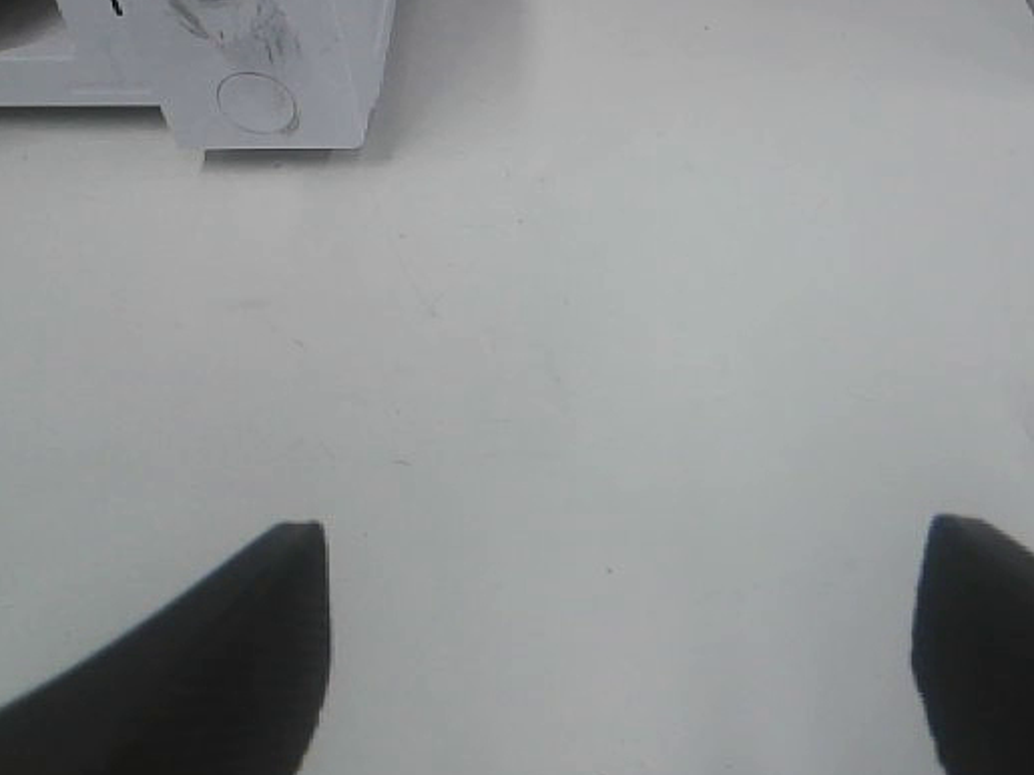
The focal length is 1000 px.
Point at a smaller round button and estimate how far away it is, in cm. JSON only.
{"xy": [255, 103], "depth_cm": 48.3}
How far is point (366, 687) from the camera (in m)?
0.352
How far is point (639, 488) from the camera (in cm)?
40.3
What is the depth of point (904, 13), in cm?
63.1
